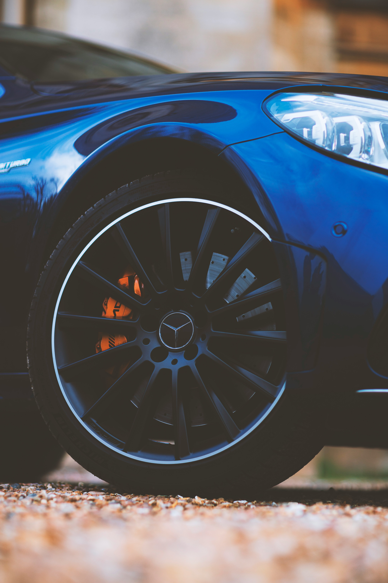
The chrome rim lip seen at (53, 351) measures 50 cm across.
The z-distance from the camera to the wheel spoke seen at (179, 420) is 160 cm.
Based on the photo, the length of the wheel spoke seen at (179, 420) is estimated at 17 cm.
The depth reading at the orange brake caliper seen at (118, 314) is 170 cm.
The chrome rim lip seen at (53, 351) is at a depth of 167 cm.
